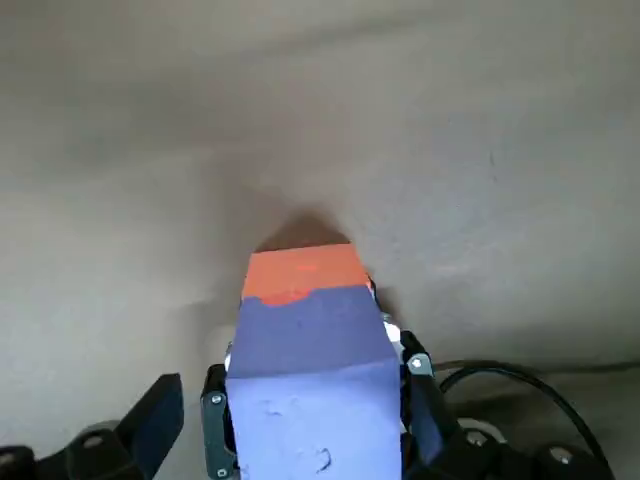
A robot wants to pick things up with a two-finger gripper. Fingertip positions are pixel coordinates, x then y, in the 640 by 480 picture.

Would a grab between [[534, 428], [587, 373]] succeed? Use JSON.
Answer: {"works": false, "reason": "slips"}

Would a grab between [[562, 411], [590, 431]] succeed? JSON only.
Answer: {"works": false, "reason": "too_narrow"}

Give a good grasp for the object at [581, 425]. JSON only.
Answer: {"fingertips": [[556, 427], [590, 407]]}

